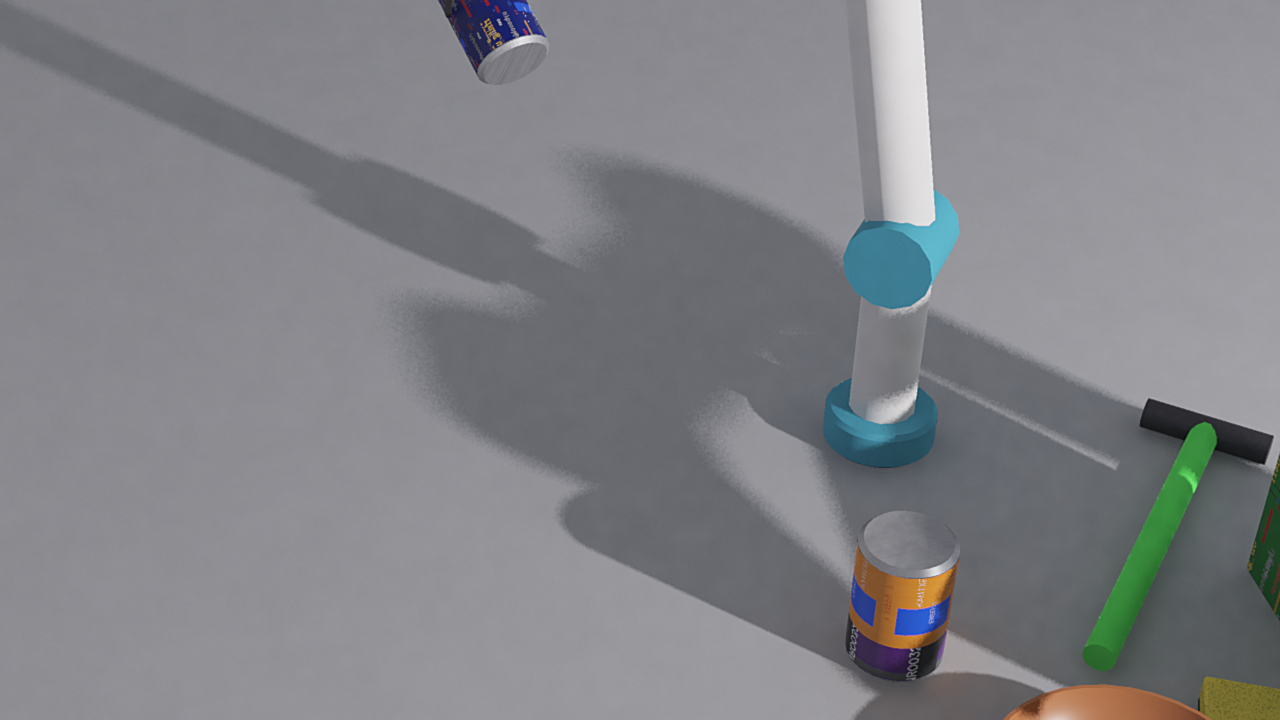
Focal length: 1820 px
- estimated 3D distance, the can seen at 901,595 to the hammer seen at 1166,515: 0.31m
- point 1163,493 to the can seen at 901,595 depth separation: 0.21m
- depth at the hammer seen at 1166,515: 1.48m
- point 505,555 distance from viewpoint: 1.46m
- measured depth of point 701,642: 1.38m
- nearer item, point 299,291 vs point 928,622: point 928,622
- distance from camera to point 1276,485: 1.41m
